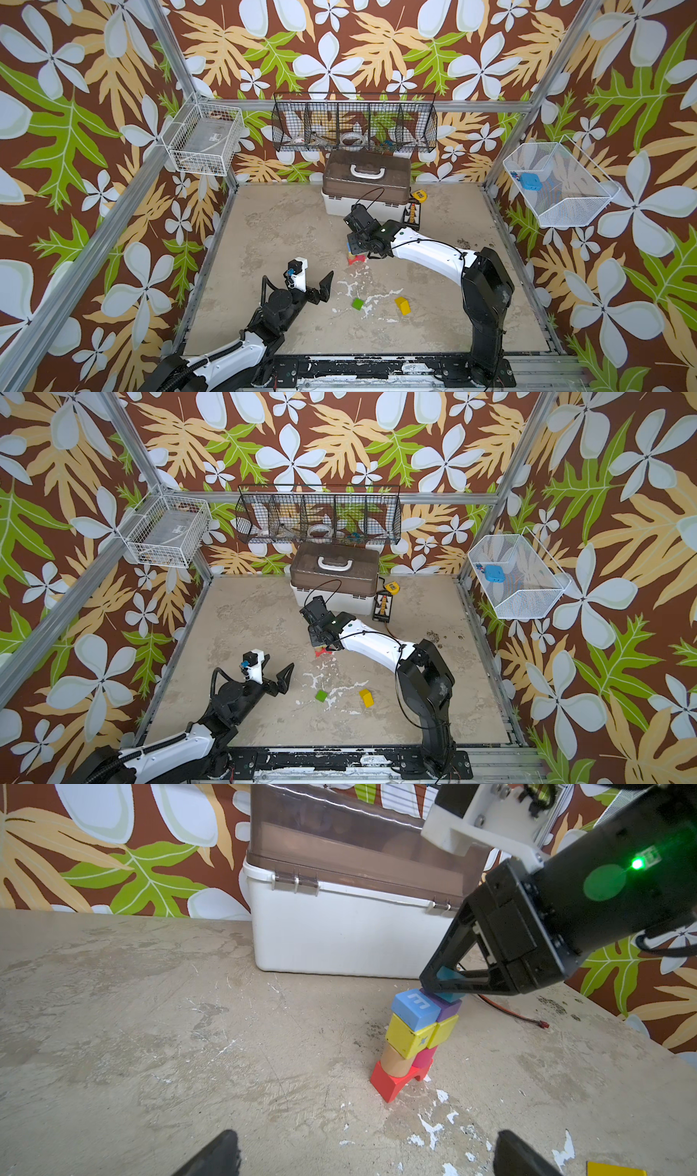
From the end effector fingertips to the tower at column 414, row 1042 it is five inches.
